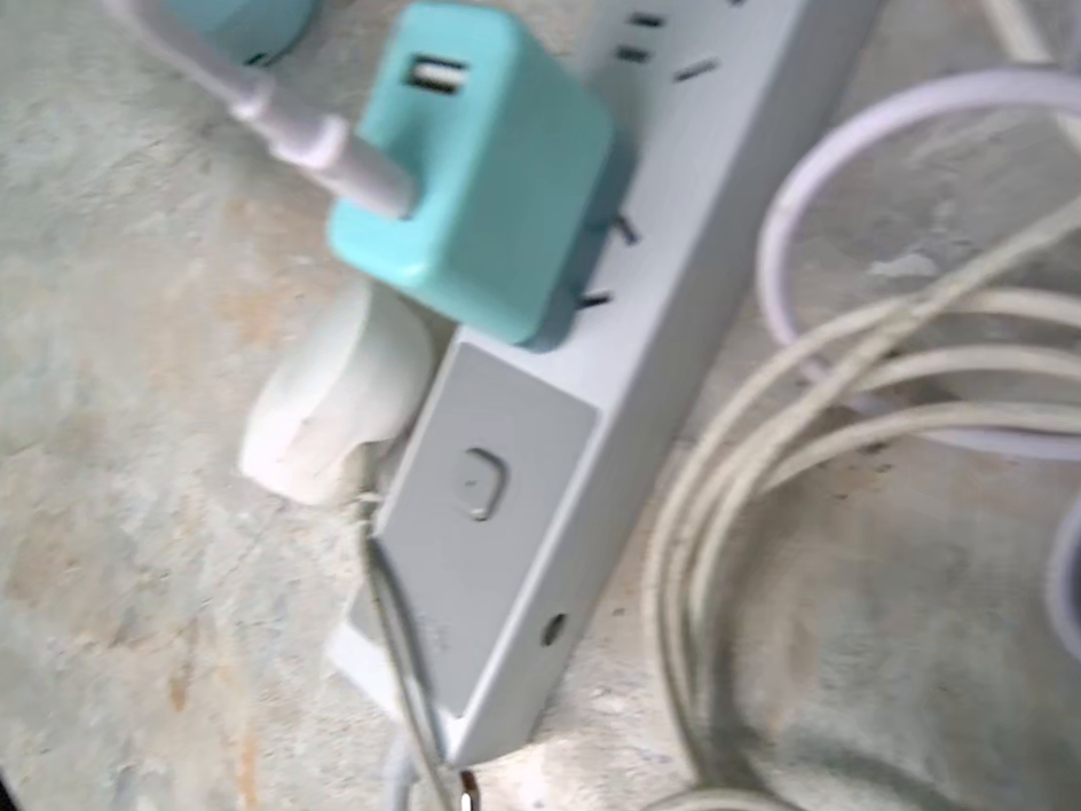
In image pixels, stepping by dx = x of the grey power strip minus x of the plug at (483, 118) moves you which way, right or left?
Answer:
Right.
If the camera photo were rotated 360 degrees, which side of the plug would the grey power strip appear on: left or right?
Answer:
Right.
